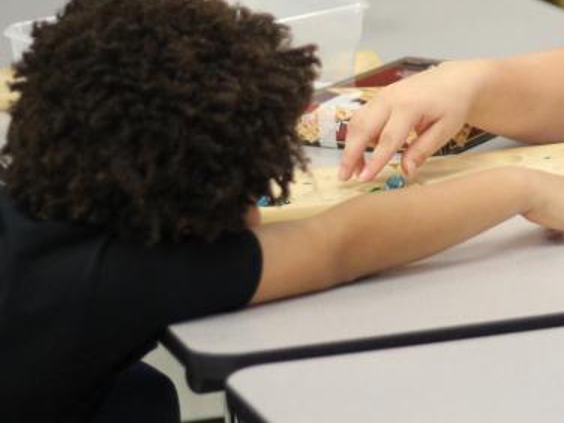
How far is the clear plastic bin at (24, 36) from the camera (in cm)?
316.3
